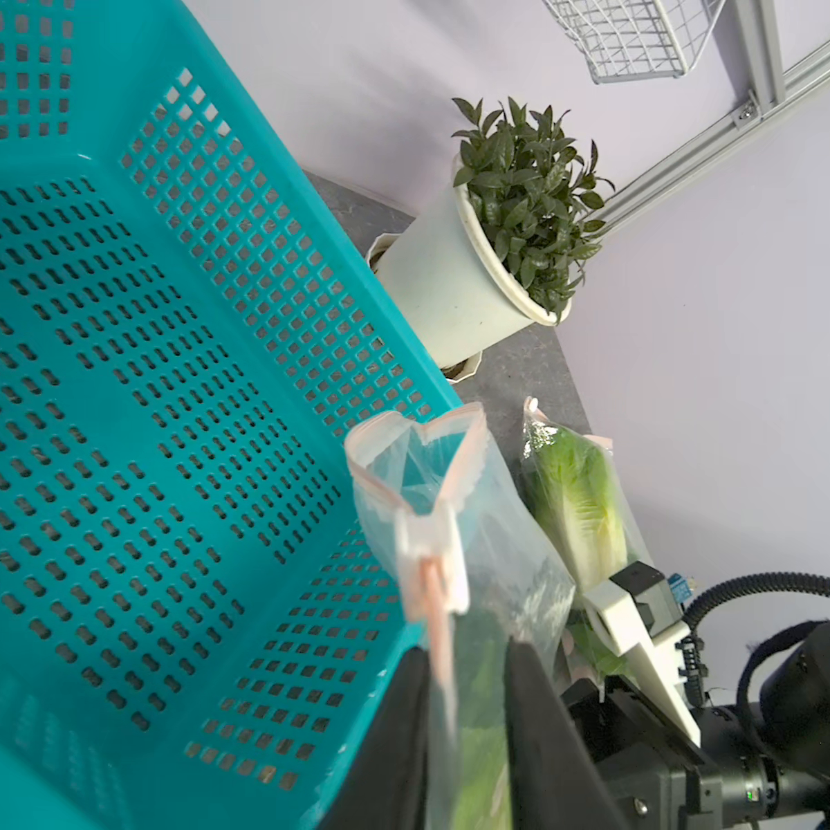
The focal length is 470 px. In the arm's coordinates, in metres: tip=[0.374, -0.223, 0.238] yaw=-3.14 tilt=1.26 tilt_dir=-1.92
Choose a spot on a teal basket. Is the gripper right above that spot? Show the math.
Teal basket: at (6, 359)
Going straight down, the gripper lands at: (459, 672)
Offset right in the picture ~ -0.108 m
Offset up in the picture ~ 0.141 m
Picture right, in the arm's axes = (cos(yaw), sin(yaw)) = (cos(-3.14), sin(-3.14)) = (-1.000, -0.002)
Picture up, in the arm's axes = (-sin(yaw), cos(yaw)) = (0.002, -1.000)
Move = offset right * picture right + offset up * picture up = -0.108 * (-1.000, -0.002) + 0.141 * (0.002, -1.000) = (0.108, -0.141) m
Target = tip + move = (0.374, -0.223) + (0.108, -0.141) = (0.482, -0.364) m
Distance to move = sqrt(0.108**2 + (-0.141)**2) = 0.178 m
Lined up (within 0.02 m)? 0.178 >= 0.02, so no
